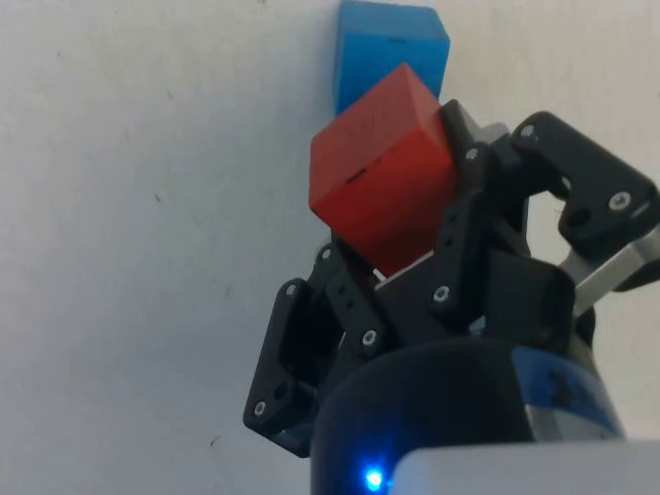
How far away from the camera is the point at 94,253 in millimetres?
419

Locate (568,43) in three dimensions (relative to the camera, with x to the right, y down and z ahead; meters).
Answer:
(0.128, -0.116, 0.342)

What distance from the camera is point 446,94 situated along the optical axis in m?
0.36

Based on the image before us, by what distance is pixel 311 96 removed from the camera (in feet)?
1.17

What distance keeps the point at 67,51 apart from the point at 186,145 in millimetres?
78

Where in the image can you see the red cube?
(384, 166)

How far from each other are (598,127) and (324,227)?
0.18 m

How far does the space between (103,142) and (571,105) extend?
0.895 feet

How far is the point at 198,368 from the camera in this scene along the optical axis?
0.49 m

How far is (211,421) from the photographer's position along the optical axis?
0.53 m

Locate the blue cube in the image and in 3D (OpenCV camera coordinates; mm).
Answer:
(392, 53), at (28, -95, 290)

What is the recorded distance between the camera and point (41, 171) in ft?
1.25

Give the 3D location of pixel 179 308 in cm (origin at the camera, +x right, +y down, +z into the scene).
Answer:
(-10.9, 3.6, 45.2)

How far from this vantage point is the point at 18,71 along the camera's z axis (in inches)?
13.48

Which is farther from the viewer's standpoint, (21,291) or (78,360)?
(78,360)

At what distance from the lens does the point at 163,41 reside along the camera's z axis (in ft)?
1.10

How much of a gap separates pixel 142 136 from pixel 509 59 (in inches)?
8.37

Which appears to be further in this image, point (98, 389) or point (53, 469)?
point (53, 469)

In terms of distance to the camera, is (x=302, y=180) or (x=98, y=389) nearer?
(x=302, y=180)
